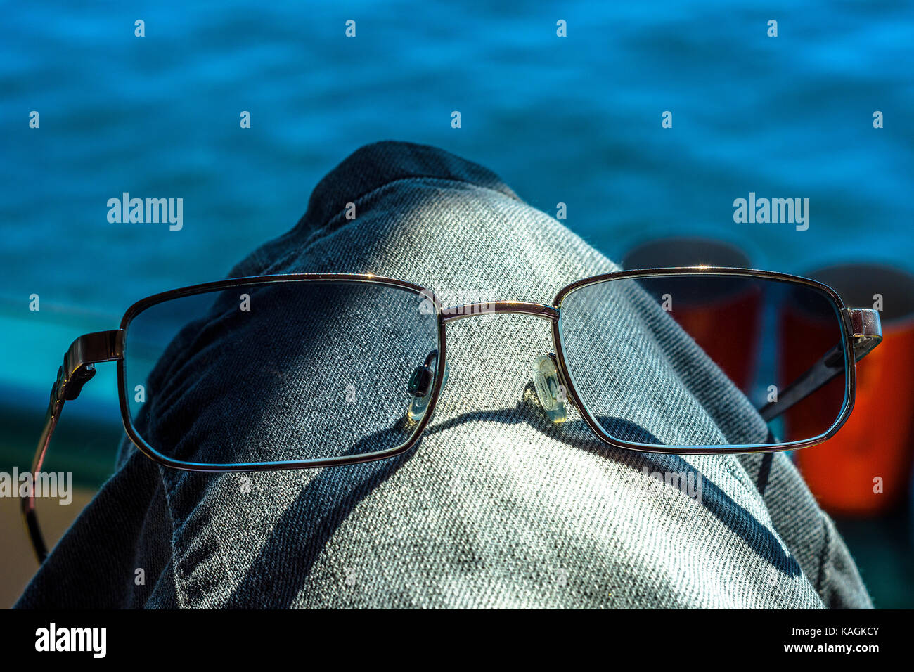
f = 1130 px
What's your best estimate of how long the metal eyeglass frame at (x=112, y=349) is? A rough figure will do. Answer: 0.14 m
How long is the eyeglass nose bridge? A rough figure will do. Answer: 0.02 m
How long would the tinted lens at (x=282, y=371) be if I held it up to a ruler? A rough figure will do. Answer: 0.05 m
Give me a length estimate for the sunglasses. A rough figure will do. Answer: 0.15 m
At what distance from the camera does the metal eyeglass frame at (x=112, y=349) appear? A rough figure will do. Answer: 0.19 m
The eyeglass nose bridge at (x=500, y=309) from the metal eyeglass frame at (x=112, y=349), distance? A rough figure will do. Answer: 0.07 m
